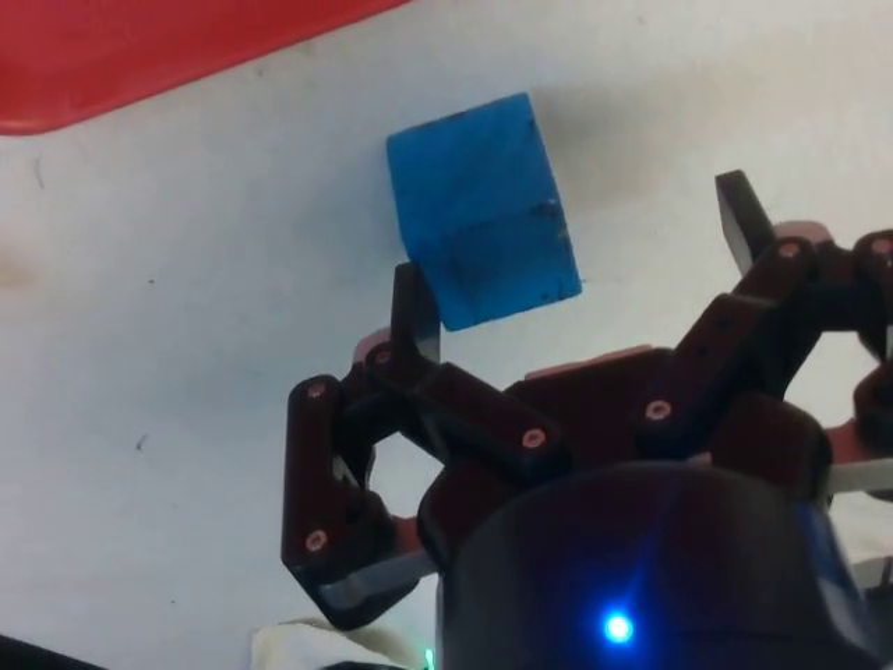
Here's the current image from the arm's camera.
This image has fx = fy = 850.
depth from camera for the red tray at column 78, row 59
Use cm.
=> 23.4 cm.
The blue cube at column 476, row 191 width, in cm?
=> 4.8 cm.
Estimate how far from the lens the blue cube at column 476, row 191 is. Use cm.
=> 25.3 cm.
